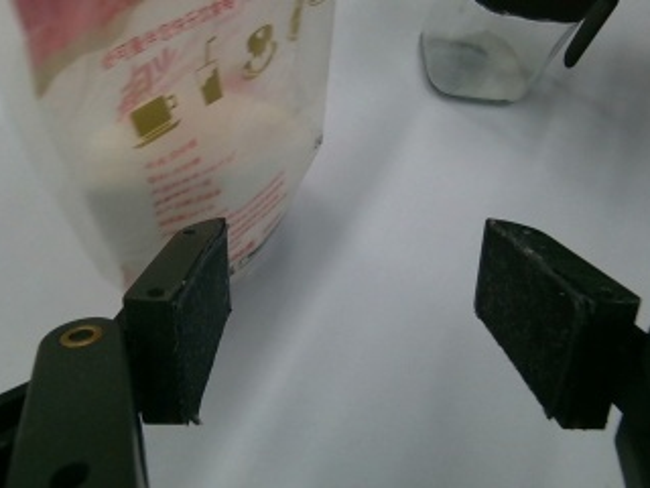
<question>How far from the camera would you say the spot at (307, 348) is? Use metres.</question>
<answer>I'd estimate 0.200 metres.</answer>
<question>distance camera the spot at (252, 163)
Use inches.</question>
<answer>Depth: 5.4 inches.</answer>
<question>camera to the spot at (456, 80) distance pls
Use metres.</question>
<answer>It's roughly 0.311 metres from the lens.</answer>
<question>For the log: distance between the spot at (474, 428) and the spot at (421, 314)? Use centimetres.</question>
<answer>I get 5.6 centimetres.</answer>
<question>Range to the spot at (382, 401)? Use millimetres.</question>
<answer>Close to 195 millimetres.</answer>
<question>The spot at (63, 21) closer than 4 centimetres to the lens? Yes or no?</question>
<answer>no</answer>
